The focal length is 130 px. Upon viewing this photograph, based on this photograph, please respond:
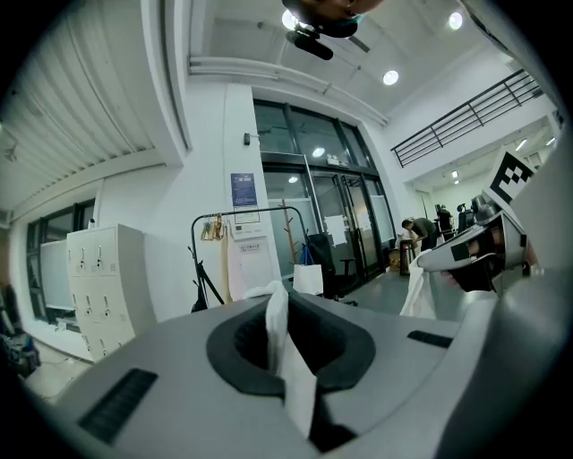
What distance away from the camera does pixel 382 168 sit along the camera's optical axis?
3.29 m

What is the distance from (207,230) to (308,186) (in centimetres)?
202.3

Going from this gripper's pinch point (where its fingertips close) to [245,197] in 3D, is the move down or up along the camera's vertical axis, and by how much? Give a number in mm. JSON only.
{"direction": "up", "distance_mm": 422}

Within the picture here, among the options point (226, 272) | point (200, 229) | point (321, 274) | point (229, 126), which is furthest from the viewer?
point (229, 126)

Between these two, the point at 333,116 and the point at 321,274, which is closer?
the point at 321,274

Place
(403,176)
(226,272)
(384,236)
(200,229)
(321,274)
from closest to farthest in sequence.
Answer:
(226,272) < (321,274) < (200,229) < (384,236) < (403,176)

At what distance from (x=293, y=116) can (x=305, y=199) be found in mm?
2328

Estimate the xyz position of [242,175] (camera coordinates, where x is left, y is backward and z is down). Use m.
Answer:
(0.565, -1.711, -0.690)

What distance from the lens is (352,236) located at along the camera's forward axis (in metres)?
2.65

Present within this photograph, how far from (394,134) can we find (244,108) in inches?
191.64

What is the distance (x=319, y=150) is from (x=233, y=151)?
216.9 cm

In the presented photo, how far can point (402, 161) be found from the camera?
3.40 metres

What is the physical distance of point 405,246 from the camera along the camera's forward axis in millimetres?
2399

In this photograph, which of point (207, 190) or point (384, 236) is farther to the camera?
point (384, 236)

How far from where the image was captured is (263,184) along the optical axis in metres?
1.79

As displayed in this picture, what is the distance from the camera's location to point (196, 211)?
4.689ft

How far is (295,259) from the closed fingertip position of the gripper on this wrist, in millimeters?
1522

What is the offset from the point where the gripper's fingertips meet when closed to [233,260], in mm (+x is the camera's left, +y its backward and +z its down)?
(366, -791, 183)

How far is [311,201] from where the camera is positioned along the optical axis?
2.48 m

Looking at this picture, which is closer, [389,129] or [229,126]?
[229,126]

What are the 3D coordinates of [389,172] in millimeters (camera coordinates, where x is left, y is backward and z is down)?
(-3086, -3273, -1600)

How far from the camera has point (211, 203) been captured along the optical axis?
1508 mm

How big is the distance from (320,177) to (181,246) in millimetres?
2663

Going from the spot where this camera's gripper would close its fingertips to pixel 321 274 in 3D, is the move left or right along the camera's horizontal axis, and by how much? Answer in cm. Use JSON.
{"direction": "right", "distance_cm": 34.9}

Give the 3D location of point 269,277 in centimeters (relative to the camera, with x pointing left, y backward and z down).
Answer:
(18.7, -159.0, 61.9)

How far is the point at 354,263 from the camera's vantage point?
2.55m

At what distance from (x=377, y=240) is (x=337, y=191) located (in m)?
1.56
